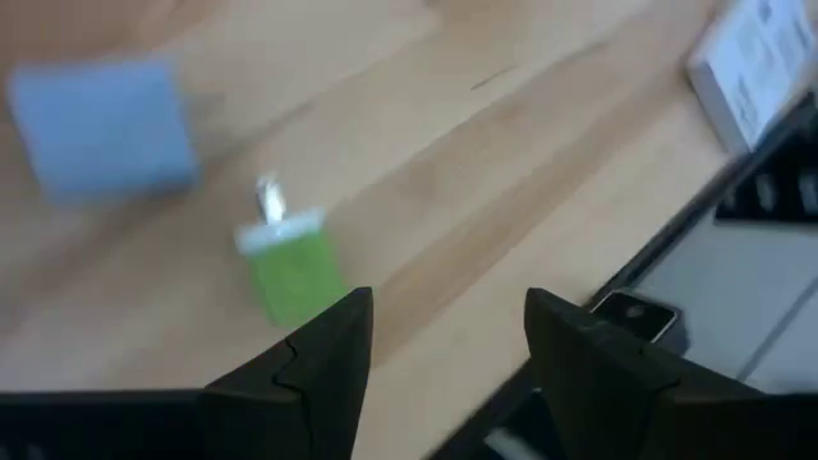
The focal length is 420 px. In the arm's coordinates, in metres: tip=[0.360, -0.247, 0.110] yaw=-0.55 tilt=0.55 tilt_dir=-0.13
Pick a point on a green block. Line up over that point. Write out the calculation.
Green block: pixel (292, 262)
Going straight down, the gripper lands at: (334, 252)
Gap right in the image ≈ -0.025 m
Gap up in the image ≈ 0.002 m
Image right, in the arm's axes = (cos(yaw), sin(yaw)) = (cos(-0.55), sin(-0.55)) = (0.853, -0.523)
Image up, in the arm's axes = (-sin(yaw), cos(yaw)) = (0.523, 0.853)
Move = gap right * image right + gap up * image up = -0.025 * (0.853, -0.523) + 0.002 * (0.523, 0.853) = (-0.020, 0.015) m
New position = tip + move = (0.360, -0.247) + (-0.020, 0.015) = (0.340, -0.232) m
Length of the move = sqrt((-0.020)^2 + 0.015^2) = 0.025 m
Lined up to begin with (within 0.02 m)? 0.025 >= 0.02, so no
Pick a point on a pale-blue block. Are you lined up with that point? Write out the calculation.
Pale-blue block: pixel (102, 113)
Going straight down, the gripper lands at: (334, 252)
Gap right in the image ≈ -0.081 m
Gap up in the image ≈ 0.056 m
Image right, in the arm's axes = (cos(yaw), sin(yaw)) = (cos(-0.55), sin(-0.55)) = (0.853, -0.523)
Image up, in the arm's axes = (-sin(yaw), cos(yaw)) = (0.523, 0.853)
Move = gap right * image right + gap up * image up = -0.081 * (0.853, -0.523) + 0.056 * (0.523, 0.853) = (-0.040, 0.090) m
New position = tip + move = (0.360, -0.247) + (-0.040, 0.090) = (0.320, -0.157) m
Length of the move = sqrt((-0.040)^2 + 0.090^2) = 0.098 m
Lined up (within 0.02 m)? 0.098 >= 0.02, so no
